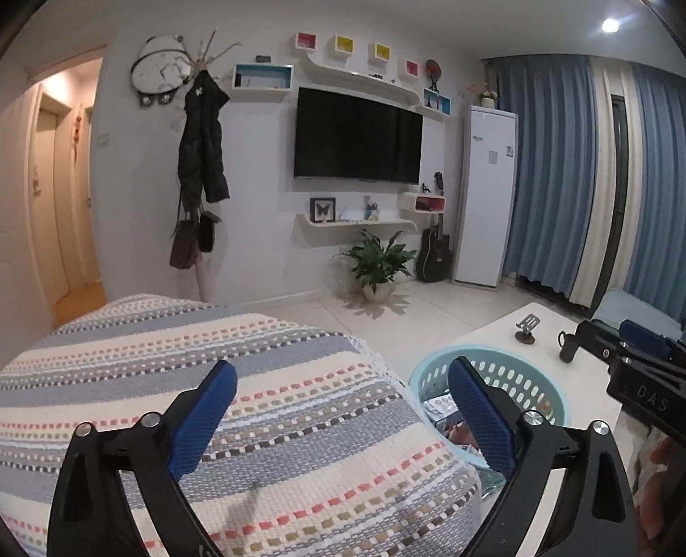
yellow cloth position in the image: no yellow cloth in view
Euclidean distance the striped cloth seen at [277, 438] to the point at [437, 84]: 9.2ft
